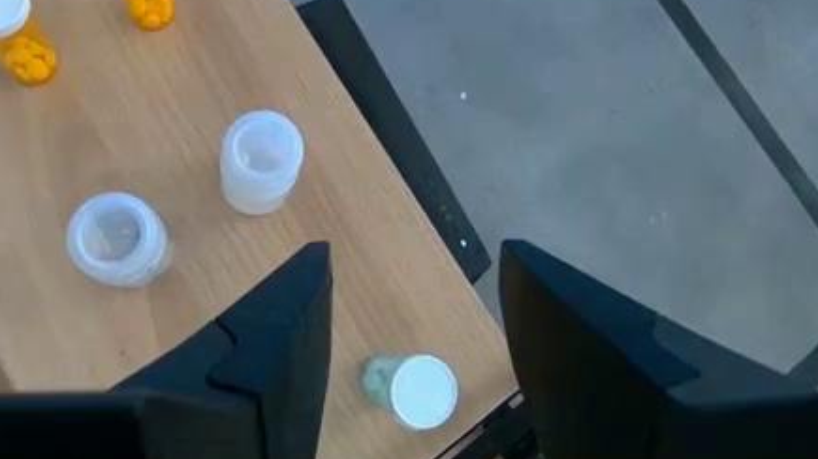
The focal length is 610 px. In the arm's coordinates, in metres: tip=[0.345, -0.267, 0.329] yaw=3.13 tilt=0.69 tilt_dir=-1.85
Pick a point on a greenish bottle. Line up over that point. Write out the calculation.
Greenish bottle: at (410, 388)
Going straight down, the gripper lands at: (305, 318)
Offset right in the picture ≈ 0.033 m
Offset up in the picture ≈ -0.028 m
Picture right, in the arm's axes = (cos(yaw), sin(yaw)) = (cos(3.13), sin(3.13)) = (-1.000, 0.012)
Picture up, in the arm's axes = (-sin(yaw), cos(yaw)) = (-0.012, -1.000)
Move = offset right × picture right + offset up × picture up = 0.033 × (-1.000, 0.012) + (-0.028) × (-0.012, -1.000) = (-0.033, 0.028) m
Goal = tip + move = (0.345, -0.267) + (-0.033, 0.028) = (0.312, -0.239) m
Distance to move = √((-0.033)² + 0.028²) = 0.043 m
Lined up already (within 0.02 m)? 0.043 ≥ 0.02, so no
